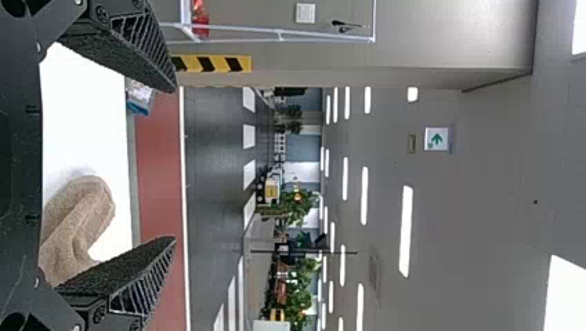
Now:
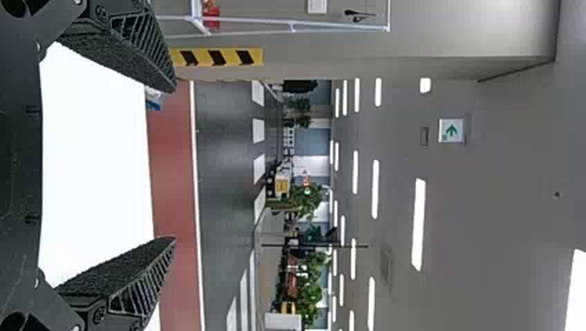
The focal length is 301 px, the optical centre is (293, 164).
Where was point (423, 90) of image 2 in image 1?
[411, 99]
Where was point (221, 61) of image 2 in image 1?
[210, 67]
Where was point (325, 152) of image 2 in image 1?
[316, 158]
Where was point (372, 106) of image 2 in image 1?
[362, 114]
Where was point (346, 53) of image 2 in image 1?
[333, 62]
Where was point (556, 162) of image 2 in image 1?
[534, 170]
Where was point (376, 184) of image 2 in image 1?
[365, 190]
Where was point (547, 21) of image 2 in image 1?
[525, 36]
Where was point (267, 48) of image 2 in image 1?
[256, 56]
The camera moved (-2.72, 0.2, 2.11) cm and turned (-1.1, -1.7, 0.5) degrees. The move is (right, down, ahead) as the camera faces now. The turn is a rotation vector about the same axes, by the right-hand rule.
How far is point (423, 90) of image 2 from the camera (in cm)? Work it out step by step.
In image 1: (411, 99)
Lens distortion: small
Corrected for the turn = (411, 99) rotated by (1.1, 1.7, -0.5) degrees = (421, 91)
Shift in x = 421 - 423 = -2 px, too small to triangulate
Depth by eye ≈ 394.3 cm
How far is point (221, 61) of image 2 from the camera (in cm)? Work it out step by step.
In image 1: (210, 67)
Lens distortion: small
Corrected for the turn = (210, 67) rotated by (1.1, 1.7, -0.5) degrees = (218, 62)
Shift in x = 218 - 221 = -3 px, too small to triangulate
Depth by eye ≈ 200.5 cm
